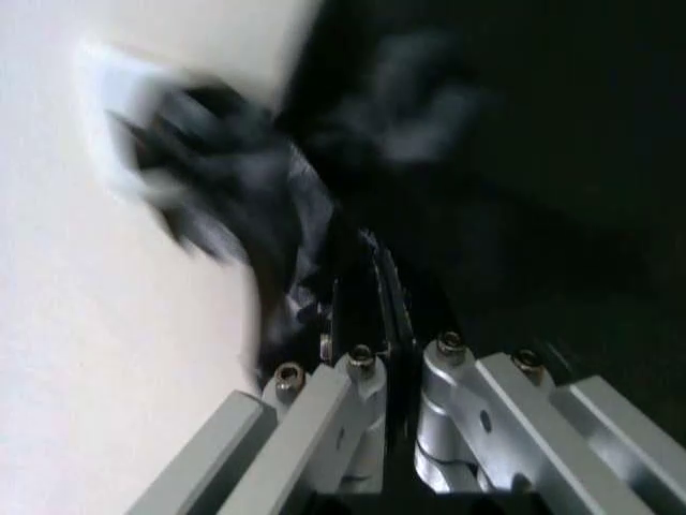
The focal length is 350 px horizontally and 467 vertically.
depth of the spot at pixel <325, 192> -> Depth: 144 millimeters.
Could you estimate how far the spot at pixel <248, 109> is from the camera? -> Maybe 142 millimeters.
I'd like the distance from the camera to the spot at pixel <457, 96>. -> Looks like 137 millimeters.
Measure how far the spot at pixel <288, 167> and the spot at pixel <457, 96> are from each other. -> My estimate is 71 millimeters.
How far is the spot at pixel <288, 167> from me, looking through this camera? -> I'd estimate 145 millimeters.
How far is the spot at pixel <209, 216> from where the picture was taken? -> The depth is 155 millimeters.
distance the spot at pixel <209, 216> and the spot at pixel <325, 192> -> Straight line: 53 millimeters.
